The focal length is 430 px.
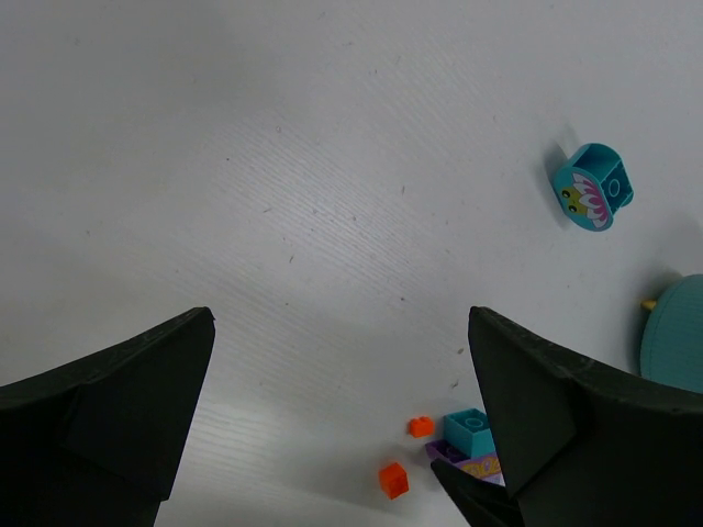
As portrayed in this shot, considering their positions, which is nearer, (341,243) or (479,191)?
(341,243)

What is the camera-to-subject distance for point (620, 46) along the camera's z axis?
36.2 centimetres

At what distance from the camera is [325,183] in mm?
255

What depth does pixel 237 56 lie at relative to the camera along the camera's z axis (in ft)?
0.730

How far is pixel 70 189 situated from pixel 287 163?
106 mm

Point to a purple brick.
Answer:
(467, 463)

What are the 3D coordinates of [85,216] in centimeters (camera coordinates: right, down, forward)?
(-12.7, -2.5, 20.1)

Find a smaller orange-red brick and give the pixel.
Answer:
(420,426)

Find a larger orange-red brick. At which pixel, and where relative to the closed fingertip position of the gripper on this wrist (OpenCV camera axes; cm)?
(393, 480), offset (3.3, 13.0, 14.8)

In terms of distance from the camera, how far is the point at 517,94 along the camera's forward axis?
31.6 cm

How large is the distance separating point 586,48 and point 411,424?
1.074ft

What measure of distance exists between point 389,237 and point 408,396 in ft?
0.380

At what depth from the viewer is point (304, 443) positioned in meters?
0.273

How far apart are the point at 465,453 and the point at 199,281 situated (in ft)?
0.721

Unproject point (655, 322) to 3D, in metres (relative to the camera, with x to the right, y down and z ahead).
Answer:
(0.286, 0.050, 0.405)

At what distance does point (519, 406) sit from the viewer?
105 mm

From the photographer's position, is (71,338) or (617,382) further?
(71,338)

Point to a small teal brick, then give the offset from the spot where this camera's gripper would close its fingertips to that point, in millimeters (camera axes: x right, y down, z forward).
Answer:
(470, 432), offset (88, 99, 153)

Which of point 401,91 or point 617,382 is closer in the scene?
point 617,382

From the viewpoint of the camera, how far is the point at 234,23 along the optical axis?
22.0 centimetres

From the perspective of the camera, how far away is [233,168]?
22.9cm
